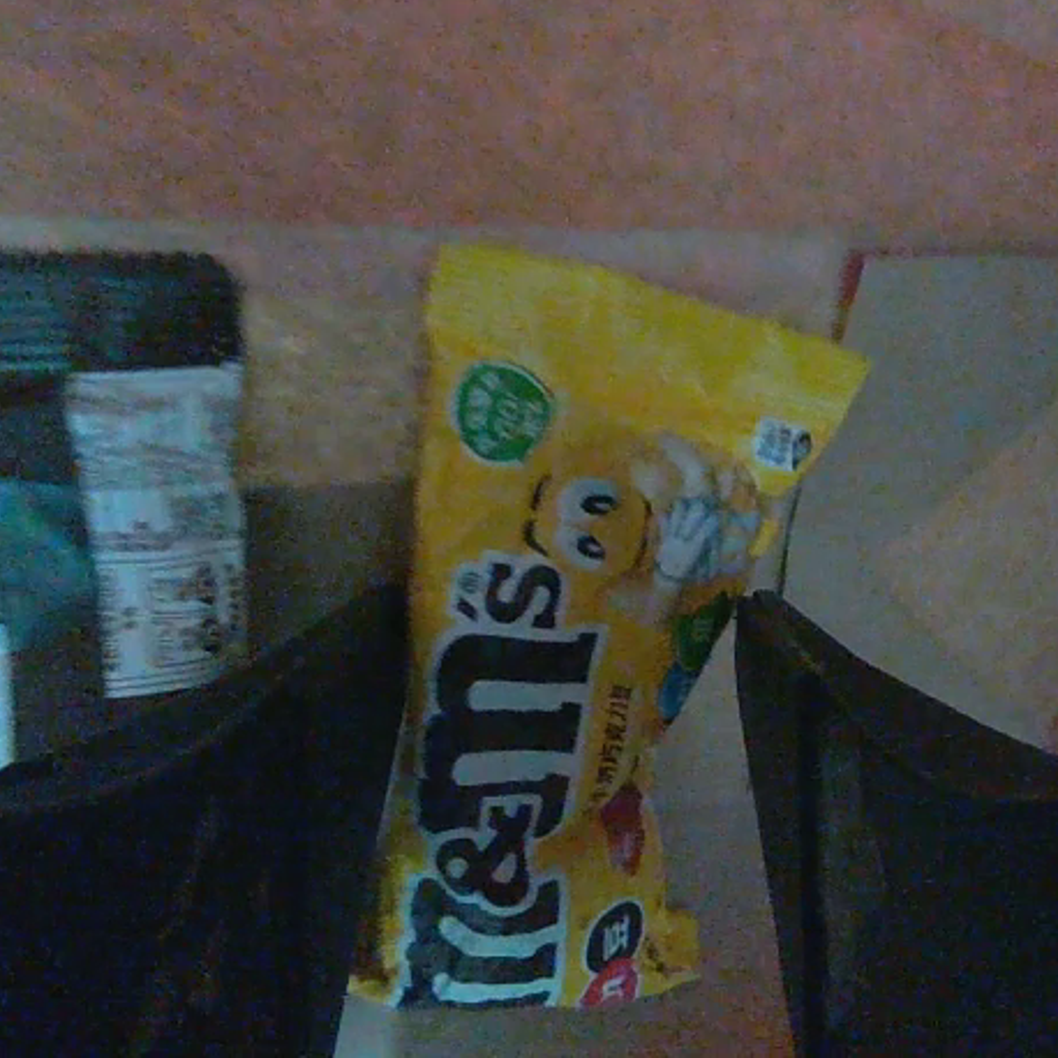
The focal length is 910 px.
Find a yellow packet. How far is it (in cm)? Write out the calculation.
Position in the image: (622, 423)
Edges: (516, 1004), (655, 289)
Apparent size = √((655 − 516)² + (1004 − 289)²) = 728 px
Real size ≈ 10.4 cm
Depth = focal length × real size ÷ apparent size = 910 × 10.4 ÷ 728 = 13.0 cm
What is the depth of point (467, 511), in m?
0.12
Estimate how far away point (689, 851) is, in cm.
16.8
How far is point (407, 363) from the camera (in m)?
0.13
